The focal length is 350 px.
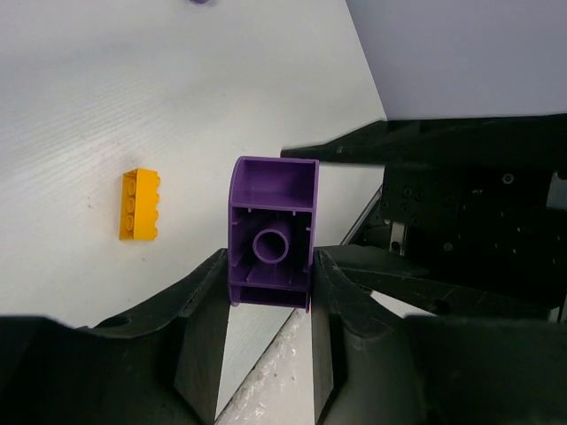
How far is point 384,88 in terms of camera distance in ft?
2.464

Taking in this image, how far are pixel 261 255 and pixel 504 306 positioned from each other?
0.107 metres

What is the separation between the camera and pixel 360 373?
52mm

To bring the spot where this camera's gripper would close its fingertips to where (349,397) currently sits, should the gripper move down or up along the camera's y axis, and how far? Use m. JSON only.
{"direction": "down", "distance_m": 0.016}

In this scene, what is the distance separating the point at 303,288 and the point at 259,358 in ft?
1.087

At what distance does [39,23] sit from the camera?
279 millimetres

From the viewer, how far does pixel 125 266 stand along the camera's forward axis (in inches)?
12.53

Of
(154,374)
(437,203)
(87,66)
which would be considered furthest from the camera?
(87,66)

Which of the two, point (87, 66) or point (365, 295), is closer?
point (365, 295)

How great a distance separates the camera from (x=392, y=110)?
77.0 cm

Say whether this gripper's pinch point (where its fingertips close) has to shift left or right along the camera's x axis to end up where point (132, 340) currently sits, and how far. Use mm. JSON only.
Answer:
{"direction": "left", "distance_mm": 16}

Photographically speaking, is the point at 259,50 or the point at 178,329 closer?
the point at 178,329

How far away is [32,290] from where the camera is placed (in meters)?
0.265

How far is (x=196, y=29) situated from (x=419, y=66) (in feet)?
1.597

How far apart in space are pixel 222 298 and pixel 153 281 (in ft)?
0.779

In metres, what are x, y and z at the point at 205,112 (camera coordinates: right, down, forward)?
(-0.084, -0.121, 0.394)

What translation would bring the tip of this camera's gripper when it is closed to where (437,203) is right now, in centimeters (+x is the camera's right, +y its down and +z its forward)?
(9.0, -2.5, 3.5)

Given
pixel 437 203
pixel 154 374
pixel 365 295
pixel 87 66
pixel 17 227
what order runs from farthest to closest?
pixel 87 66 > pixel 17 227 > pixel 437 203 > pixel 365 295 > pixel 154 374

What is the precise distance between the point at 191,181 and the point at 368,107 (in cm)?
44.4

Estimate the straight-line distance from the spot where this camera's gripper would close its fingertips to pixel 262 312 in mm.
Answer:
309

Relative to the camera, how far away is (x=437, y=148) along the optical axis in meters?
0.147

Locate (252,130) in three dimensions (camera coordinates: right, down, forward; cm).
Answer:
(-3.6, -11.3, 44.5)

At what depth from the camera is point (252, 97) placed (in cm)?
44.9

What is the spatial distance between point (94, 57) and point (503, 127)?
327 mm

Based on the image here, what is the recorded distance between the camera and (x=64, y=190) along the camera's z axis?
285 mm

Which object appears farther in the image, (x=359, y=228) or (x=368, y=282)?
(x=359, y=228)

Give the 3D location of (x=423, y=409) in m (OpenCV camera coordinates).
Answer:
(0.015, 0.020, 0.036)
